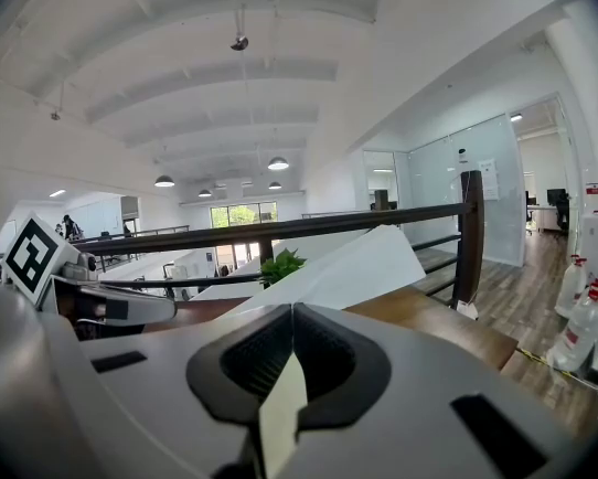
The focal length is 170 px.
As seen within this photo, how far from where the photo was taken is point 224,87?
2299 millimetres

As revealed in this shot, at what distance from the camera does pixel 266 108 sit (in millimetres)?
3146

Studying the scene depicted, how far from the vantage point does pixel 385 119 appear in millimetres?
1743

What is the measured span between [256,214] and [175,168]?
3.344 m

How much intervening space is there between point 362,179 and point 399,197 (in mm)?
1171

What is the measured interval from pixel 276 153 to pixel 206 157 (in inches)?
90.57

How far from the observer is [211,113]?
9.504 feet

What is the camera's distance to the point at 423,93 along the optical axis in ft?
3.680

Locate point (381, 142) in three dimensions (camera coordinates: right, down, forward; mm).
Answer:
(1915, -2179, 3271)

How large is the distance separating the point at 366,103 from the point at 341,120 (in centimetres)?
89.4

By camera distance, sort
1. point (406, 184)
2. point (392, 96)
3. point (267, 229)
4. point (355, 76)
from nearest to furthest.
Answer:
point (267, 229)
point (392, 96)
point (355, 76)
point (406, 184)

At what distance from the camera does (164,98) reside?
2.052 metres

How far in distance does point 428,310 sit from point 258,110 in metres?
4.402

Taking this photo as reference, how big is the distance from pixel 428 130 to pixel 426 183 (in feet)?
3.845

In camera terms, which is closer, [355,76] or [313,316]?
[313,316]

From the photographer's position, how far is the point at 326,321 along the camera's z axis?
0.082m

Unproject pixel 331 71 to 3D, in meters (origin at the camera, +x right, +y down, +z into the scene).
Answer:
(0.670, -3.217, 2.299)

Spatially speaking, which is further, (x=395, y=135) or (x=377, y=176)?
(x=377, y=176)

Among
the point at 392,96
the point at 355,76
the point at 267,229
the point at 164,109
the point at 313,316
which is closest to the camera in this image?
the point at 313,316

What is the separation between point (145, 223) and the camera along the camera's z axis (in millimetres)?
4135

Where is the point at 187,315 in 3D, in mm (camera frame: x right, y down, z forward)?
(-409, 288, 526)

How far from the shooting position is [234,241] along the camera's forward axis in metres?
0.672

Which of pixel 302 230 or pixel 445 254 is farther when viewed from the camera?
pixel 445 254
